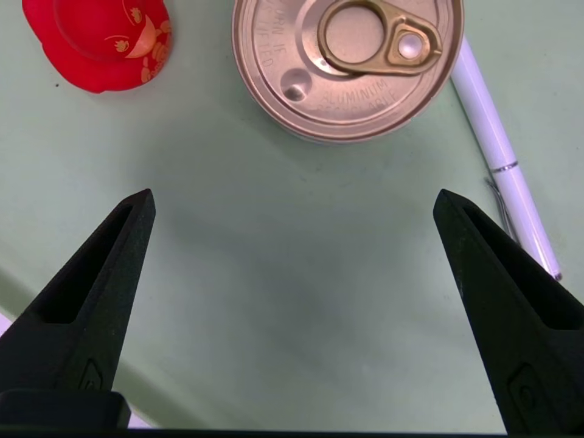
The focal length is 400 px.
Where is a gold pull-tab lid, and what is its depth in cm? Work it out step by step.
Location: (347, 66)
Opposite edges: (317, 36), (439, 38)
Span in pixels = sqrt((439 - 317)^2 + (38 - 36)^2) = 122 px
True span ≈ 3.6 cm
Distance from the camera = focal length * true span / span in pixels = 400 * 3.6 / 122 = 11.8 cm
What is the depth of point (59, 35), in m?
0.134
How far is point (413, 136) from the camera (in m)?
0.152
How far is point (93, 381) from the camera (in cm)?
7.8
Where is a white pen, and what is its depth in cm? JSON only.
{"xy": [502, 165], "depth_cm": 14.3}
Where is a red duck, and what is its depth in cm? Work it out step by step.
Location: (101, 39)
Opposite edges: (41, 46), (171, 46)
Span in pixels = 171 - 41 = 130 px
True span ≈ 4.5 cm
Distance from the camera = focal length * true span / span in pixels = 400 * 4.5 / 130 = 13.8 cm
